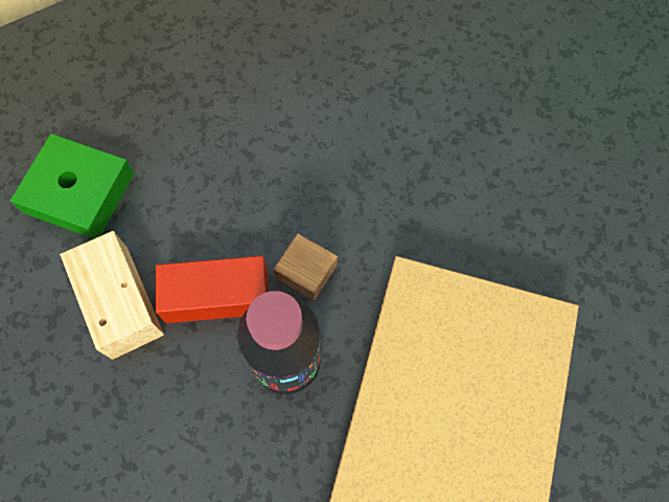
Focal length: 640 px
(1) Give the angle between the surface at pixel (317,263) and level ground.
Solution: Around 0°.
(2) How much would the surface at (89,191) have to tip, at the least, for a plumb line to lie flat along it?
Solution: Around 90°.
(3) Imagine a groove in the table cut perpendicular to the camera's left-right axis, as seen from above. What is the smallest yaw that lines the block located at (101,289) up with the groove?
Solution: Around 29°.
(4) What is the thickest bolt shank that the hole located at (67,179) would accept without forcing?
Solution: Around 0.6 inches.
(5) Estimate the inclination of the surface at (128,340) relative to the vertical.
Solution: Around 1°.
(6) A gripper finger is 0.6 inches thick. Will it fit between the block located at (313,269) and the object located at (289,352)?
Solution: Yes.
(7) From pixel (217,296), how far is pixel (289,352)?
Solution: Around 4.0 inches.
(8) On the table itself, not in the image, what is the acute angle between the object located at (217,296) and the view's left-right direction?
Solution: Around 5°.
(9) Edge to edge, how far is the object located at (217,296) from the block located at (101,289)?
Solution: Around 0.2 inches.
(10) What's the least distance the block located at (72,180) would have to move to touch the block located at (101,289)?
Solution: Around 0.6 inches.
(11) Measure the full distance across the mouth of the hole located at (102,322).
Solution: Around 0.2 inches.
